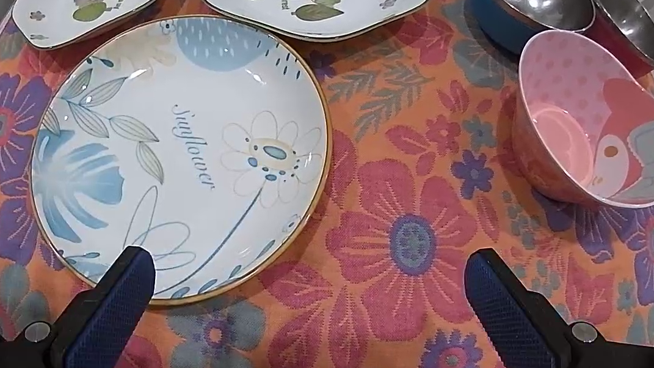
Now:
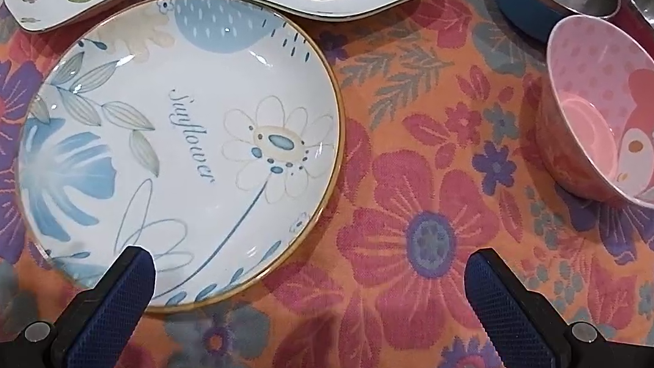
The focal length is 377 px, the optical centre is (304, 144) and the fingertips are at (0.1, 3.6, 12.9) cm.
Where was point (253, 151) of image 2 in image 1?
[249, 160]
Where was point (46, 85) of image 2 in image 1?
[57, 99]
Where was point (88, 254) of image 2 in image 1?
[98, 254]
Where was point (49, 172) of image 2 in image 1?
[61, 180]
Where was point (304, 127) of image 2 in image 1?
[295, 139]
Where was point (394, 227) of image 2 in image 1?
[378, 229]
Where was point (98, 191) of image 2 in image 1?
[106, 197]
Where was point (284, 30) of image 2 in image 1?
[277, 50]
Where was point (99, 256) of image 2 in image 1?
[108, 256]
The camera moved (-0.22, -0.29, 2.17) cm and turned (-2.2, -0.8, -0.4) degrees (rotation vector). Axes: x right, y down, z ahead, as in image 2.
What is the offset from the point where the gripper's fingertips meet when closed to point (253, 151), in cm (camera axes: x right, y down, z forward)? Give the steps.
Same point in image 1: (249, 160)
Lens distortion: small
With the camera's turn undone = (249, 160) rotated by (2.2, 0.8, 0.4) degrees = (254, 145)
Shift in y = 145 - 151 = -6 px, too small to triangulate
Depth by eye ≈ 21.3 cm
Right of the camera = (x - centre x) * depth / focal length = (253 - 304) * 21.3 / 377 = -2.9 cm
Down from the camera = (y - centre y) * depth / focal length = (151 - 144) * 21.3 / 377 = 0.4 cm
From the fingertips = (right, down, depth) - fingertips = (-2.9, 0.4, 21.3) - (0.1, 3.6, 12.9) = (-3.0, -3.2, 8.4) cm
Would closing now pinch that exact spot? no
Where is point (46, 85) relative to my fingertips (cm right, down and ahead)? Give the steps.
Same point in image 1: (57, 99)
Lens distortion: too large to triangulate
Depth by eye ≈ 20.4 cm
Right of the camera ≈ -17.0 cm
Down from the camera ≈ -3.9 cm
From the fingertips = (right, down, depth) - fingertips = (-17.0, -3.9, 20.4) - (0.1, 3.6, 12.9) = (-17.1, -7.5, 7.5) cm
Would closing now pinch that exact spot? no
